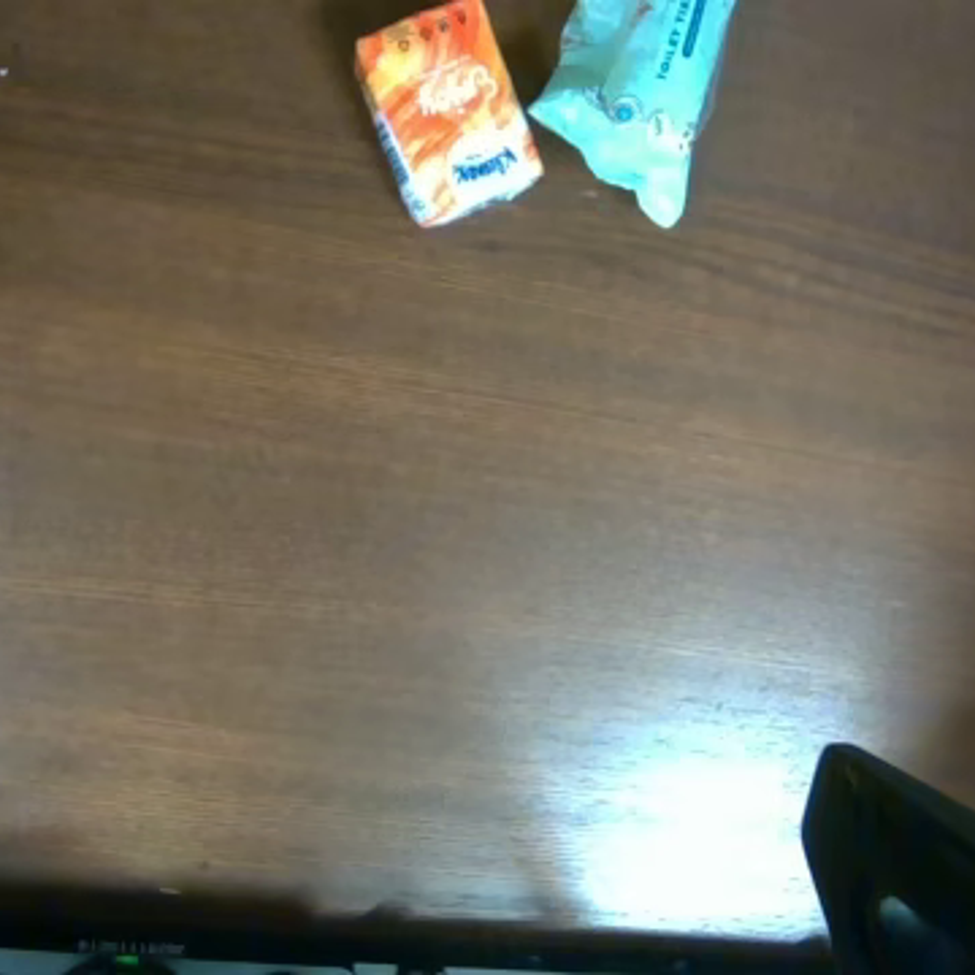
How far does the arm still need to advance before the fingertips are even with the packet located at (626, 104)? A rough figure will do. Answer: 30 cm
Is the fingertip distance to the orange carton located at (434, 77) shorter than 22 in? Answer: yes
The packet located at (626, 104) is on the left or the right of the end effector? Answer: right
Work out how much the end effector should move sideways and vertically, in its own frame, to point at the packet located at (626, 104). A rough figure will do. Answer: right: 10 cm, up: 6 cm
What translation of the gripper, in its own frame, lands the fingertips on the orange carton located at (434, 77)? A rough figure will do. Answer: right: 2 cm, up: 7 cm, forward: 30 cm
